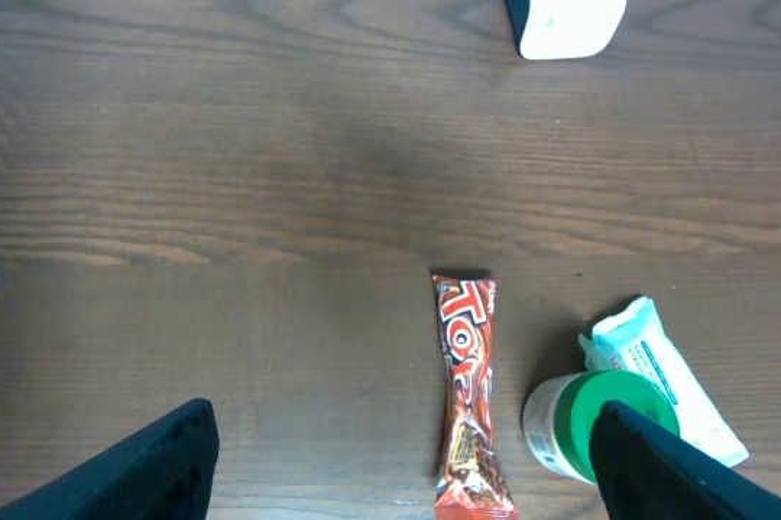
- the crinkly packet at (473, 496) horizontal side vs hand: right
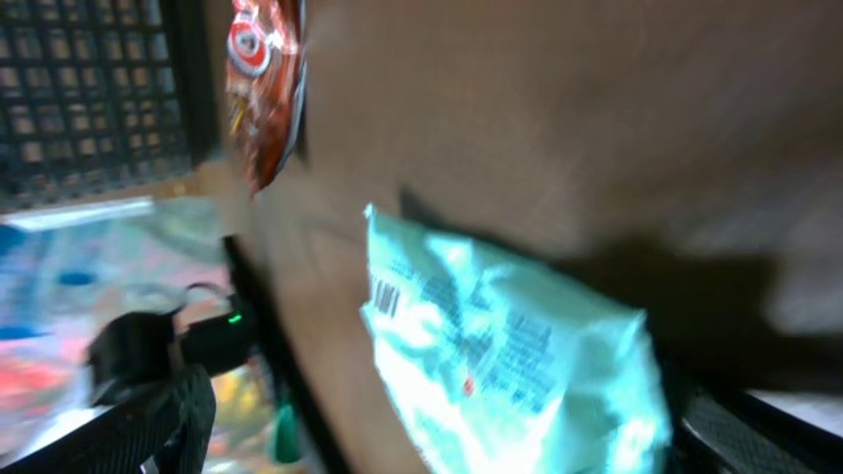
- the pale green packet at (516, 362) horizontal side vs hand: right
